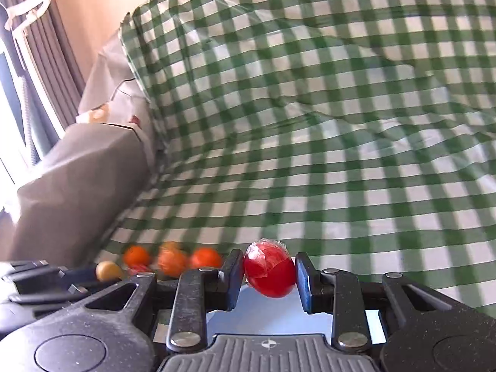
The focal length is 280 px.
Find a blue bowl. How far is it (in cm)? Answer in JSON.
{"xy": [273, 319], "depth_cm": 27.2}
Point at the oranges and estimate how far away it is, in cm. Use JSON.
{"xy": [173, 261], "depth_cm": 34.2}
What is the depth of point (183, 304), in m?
0.072
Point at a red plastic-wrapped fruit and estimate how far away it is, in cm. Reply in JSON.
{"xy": [270, 274], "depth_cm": 12.5}
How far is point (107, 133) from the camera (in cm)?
49.0
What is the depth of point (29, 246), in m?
0.296
